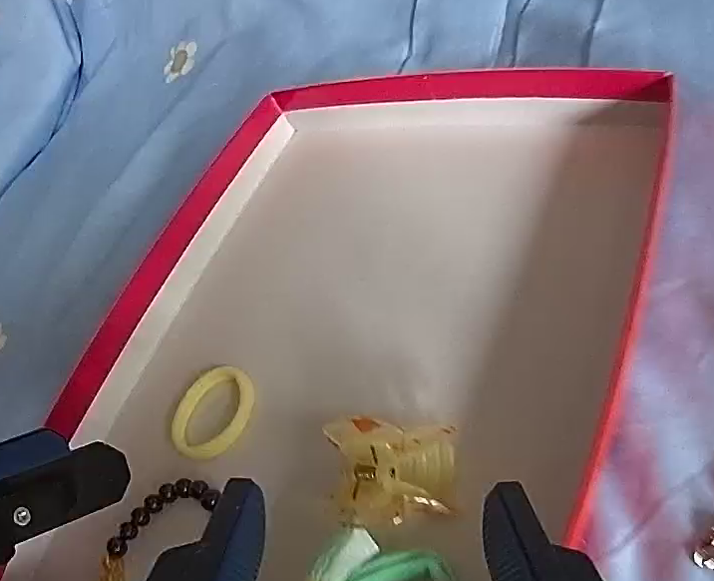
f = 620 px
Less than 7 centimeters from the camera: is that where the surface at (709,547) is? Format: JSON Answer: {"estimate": false}
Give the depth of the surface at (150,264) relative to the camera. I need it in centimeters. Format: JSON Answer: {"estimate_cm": 27.4}
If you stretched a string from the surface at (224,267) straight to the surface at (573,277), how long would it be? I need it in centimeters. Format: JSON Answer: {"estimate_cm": 16.3}
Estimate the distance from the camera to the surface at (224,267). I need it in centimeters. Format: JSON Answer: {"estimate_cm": 29.0}
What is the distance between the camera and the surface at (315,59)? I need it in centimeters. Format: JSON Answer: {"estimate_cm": 43.2}
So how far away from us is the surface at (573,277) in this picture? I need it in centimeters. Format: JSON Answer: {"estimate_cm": 20.2}
